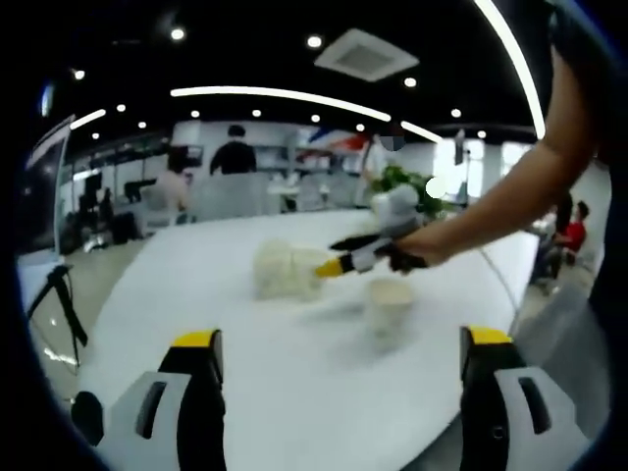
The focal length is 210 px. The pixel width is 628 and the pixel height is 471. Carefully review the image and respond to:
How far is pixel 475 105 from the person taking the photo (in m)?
3.039

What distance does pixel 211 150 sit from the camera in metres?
3.973

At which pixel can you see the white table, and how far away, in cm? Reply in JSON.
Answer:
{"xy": [196, 284], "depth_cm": 40.4}

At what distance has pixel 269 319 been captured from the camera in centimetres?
32.8

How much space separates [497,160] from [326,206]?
15.265 feet

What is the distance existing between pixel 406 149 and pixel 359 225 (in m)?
6.235

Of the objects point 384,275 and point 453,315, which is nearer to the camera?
point 453,315

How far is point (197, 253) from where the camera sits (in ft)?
1.881

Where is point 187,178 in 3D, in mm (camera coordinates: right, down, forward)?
(-2045, -879, 2282)

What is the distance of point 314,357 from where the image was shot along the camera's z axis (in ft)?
0.843

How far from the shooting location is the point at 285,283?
1.218 ft

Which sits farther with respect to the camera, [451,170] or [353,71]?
[451,170]

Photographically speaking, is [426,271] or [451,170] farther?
[451,170]

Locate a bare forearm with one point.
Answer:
(511, 192)

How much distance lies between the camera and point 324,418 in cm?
16.4

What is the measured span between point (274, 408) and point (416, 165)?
6.824 m

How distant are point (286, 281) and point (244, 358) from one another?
0.531 feet

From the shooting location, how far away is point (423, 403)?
17.5 centimetres

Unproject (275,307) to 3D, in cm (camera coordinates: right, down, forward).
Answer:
(-11.0, 12.2, 36.3)
